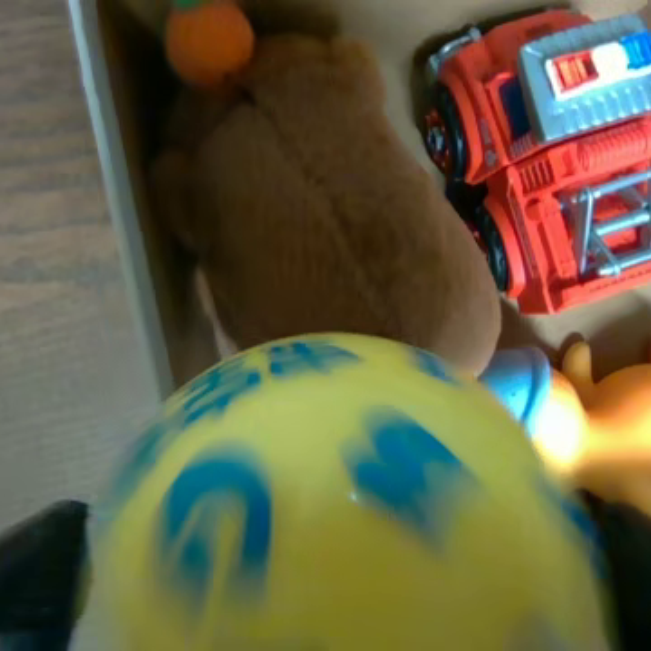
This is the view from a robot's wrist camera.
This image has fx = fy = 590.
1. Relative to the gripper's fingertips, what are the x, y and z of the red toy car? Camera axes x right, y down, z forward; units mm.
61, -99, 64
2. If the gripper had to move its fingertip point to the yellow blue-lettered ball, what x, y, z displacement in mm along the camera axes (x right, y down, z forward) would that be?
2, -11, -24
